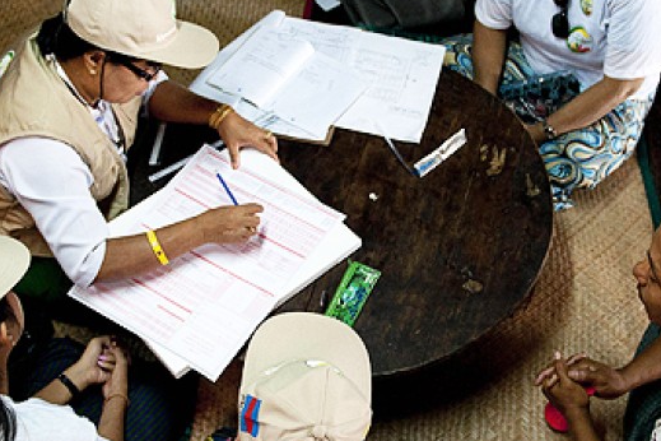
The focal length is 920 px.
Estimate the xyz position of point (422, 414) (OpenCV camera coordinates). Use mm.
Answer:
(209, 442, 2098)

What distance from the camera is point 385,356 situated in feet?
5.42

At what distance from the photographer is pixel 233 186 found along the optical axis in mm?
1854

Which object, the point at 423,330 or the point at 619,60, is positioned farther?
the point at 619,60

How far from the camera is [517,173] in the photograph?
1.91 metres

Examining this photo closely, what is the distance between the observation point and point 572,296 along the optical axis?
90.6 inches

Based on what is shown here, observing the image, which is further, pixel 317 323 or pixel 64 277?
pixel 64 277

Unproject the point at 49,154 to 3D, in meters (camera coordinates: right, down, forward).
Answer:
(-0.50, -0.12, 1.67)

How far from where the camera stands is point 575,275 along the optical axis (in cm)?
234

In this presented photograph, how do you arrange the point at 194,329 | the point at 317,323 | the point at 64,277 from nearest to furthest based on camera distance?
the point at 317,323, the point at 194,329, the point at 64,277

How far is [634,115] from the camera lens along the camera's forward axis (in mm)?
2323

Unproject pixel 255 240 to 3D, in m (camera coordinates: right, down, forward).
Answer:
(-0.14, 0.04, 1.77)

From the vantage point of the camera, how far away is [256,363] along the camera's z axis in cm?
129

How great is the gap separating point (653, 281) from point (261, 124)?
850 mm

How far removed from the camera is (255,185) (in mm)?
1855

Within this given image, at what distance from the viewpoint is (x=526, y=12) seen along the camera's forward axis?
2.28m

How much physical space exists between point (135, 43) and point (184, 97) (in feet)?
1.18

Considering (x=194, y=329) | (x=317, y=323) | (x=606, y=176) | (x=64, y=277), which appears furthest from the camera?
(x=606, y=176)

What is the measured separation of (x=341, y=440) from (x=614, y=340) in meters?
1.25

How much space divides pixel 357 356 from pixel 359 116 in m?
0.79

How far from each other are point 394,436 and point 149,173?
2.59ft

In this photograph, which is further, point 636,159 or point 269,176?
point 636,159

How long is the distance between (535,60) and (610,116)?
24 cm
